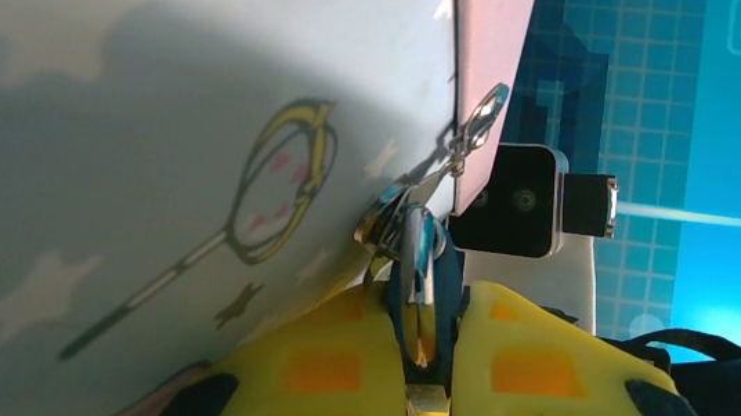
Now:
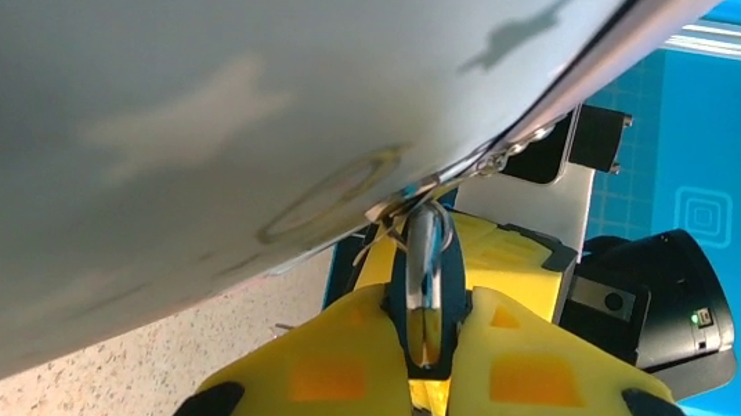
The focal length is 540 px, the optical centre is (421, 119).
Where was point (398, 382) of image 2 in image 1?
on the gripper
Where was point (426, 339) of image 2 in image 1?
on the gripper
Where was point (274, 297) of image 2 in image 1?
hidden
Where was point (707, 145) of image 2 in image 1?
out of view
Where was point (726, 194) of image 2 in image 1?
out of view
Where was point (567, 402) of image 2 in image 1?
on the gripper
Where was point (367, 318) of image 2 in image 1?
on the gripper
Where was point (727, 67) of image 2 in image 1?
out of view
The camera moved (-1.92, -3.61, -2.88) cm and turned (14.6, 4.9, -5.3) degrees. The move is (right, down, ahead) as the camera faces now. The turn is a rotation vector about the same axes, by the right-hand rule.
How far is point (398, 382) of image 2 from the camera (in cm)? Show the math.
Match in image 1: it moves with the camera, so can't triangulate
Depth by eye ≈ 6.2 cm
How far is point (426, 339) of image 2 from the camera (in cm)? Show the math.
Match in image 1: it moves with the camera, so can't triangulate
Depth by eye ≈ 7.1 cm
